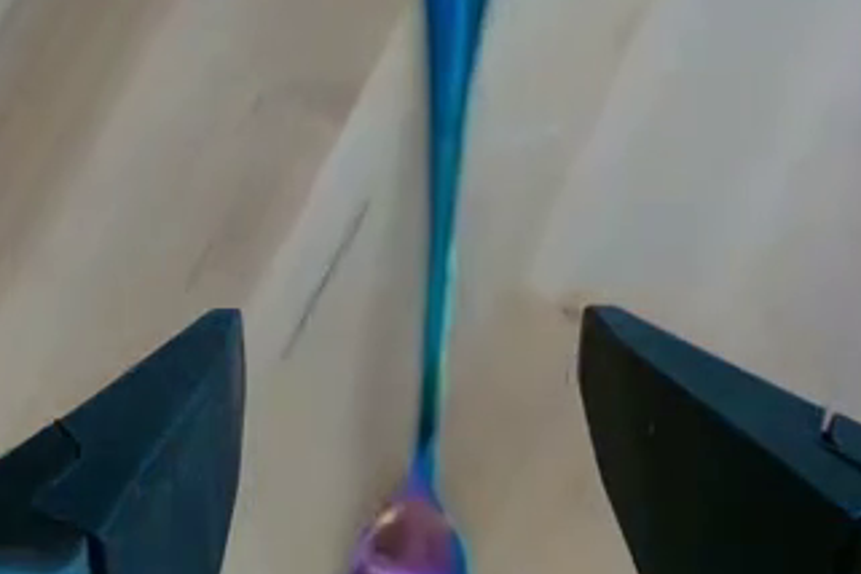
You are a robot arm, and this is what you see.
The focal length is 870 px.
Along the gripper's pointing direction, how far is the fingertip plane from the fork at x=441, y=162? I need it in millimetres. 74
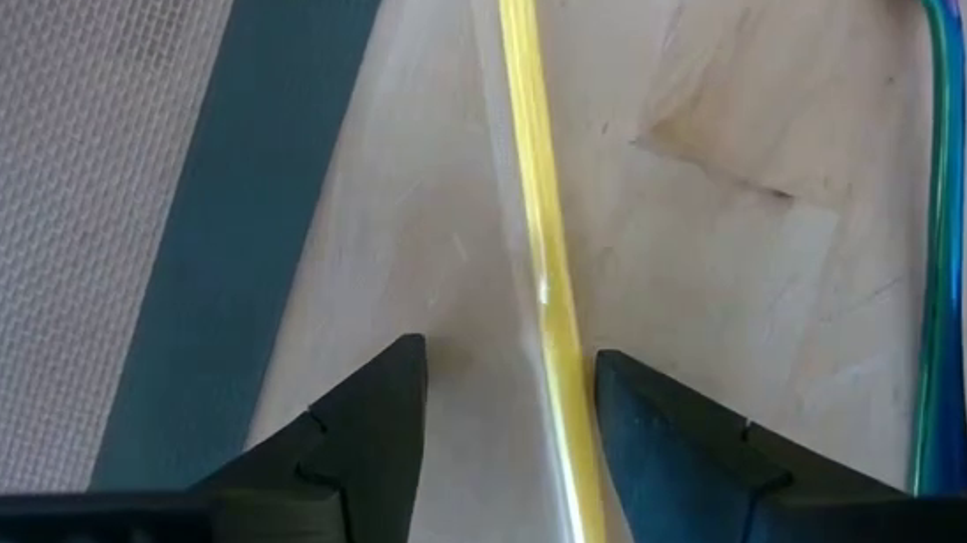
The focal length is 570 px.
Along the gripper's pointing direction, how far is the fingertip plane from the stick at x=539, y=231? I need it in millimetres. 6
